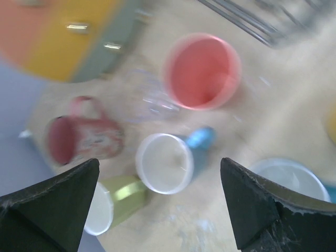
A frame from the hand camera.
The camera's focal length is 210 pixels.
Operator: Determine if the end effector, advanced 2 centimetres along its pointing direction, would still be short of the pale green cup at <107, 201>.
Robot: Yes.
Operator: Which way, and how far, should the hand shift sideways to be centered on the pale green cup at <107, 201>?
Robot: Left: 8.9 centimetres.
